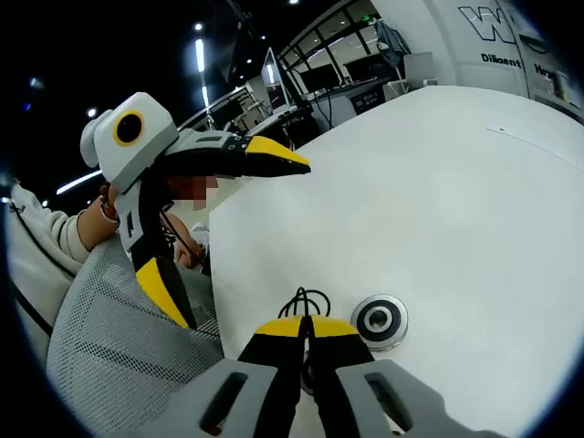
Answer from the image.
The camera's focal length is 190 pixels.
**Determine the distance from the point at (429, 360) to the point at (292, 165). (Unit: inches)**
Looks like 6.7 inches.

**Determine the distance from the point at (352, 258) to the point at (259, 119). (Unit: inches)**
Looks like 192.2 inches.

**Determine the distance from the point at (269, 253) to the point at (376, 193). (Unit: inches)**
Looks like 6.4 inches.

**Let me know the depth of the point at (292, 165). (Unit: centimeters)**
That's 13.0 centimeters.

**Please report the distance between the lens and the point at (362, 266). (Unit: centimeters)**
Looks like 17.3 centimeters.

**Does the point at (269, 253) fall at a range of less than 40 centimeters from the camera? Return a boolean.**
true

